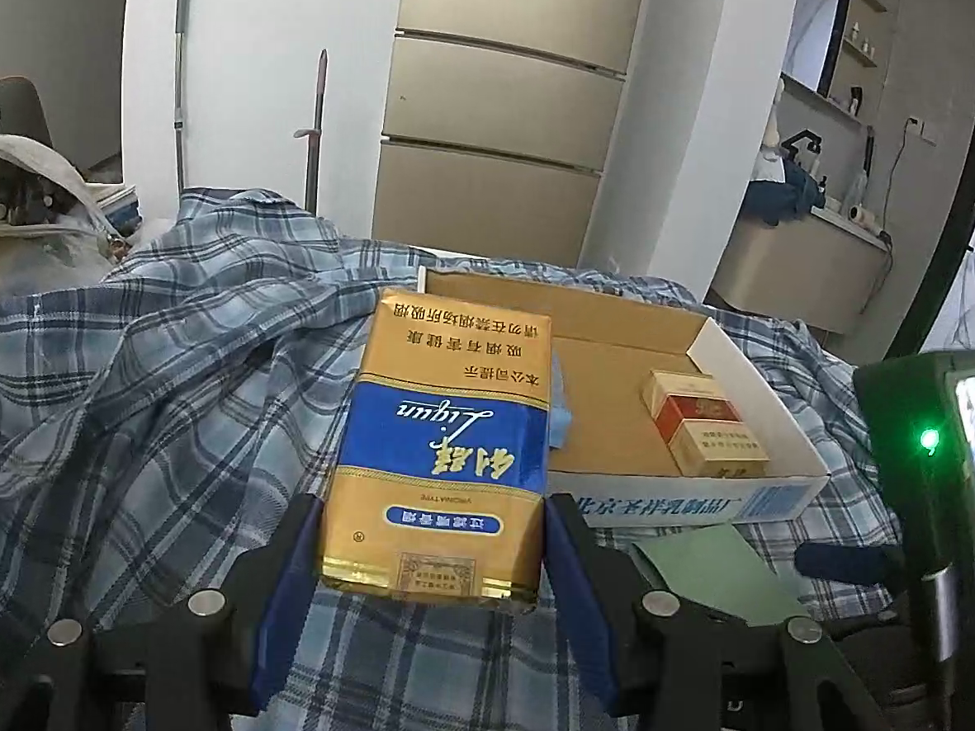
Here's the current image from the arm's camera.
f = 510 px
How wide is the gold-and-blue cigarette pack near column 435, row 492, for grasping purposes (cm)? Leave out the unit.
4.9
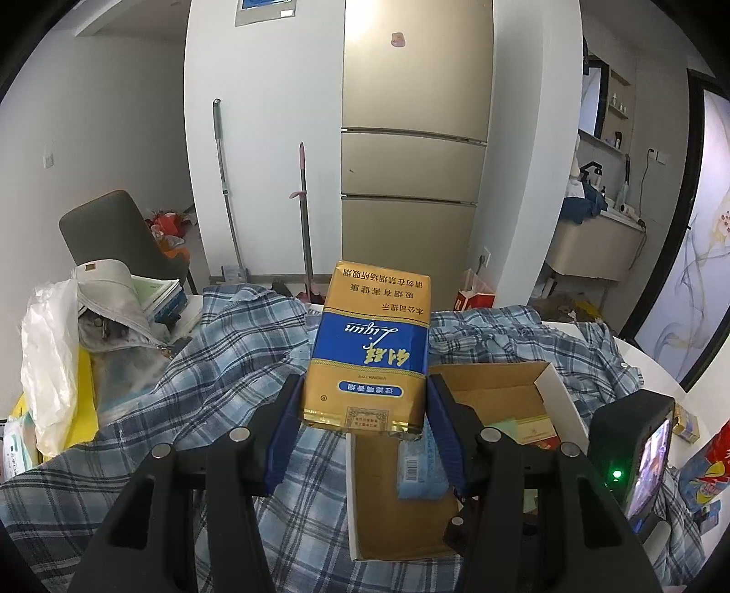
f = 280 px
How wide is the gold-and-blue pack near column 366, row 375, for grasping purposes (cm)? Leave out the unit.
4.8
